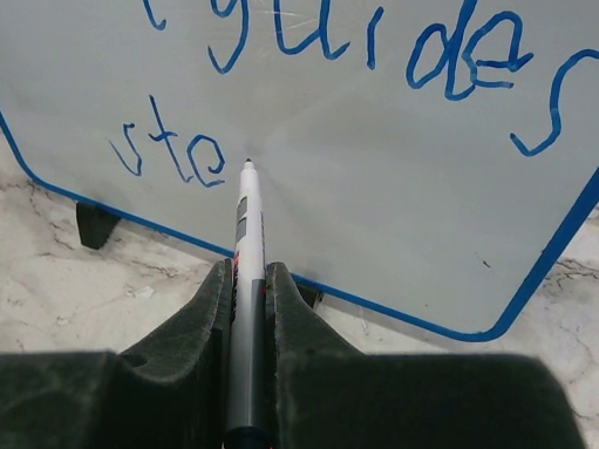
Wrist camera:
Can you tell me whether the spot at (x=195, y=160) or the spot at (x=79, y=332) is closer to the camera?
(1) the spot at (x=195, y=160) (2) the spot at (x=79, y=332)
Answer: 1
So how far away from us is the spot at (x=567, y=359) in this picture?
(1) 11.5 cm (2) 51.2 cm (3) 24.2 cm
Answer: 3
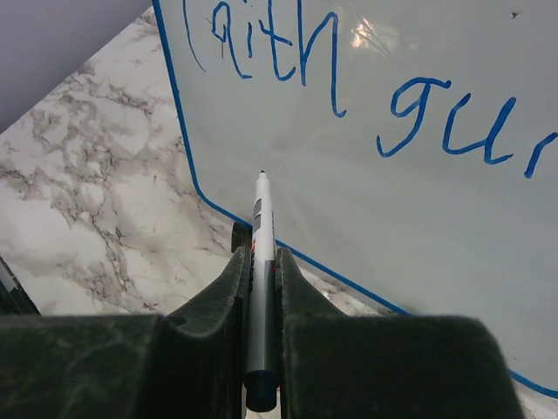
Can you tell me whether the spot at (x=465, y=130) or the spot at (x=358, y=255) is closer to the camera?
(1) the spot at (x=358, y=255) (2) the spot at (x=465, y=130)
Answer: 2
So how far away from us is the spot at (x=505, y=22) in this picture?
(1) 5.0 cm (2) 16.6 cm (3) 7.4 cm (4) 11.1 cm
Answer: 4
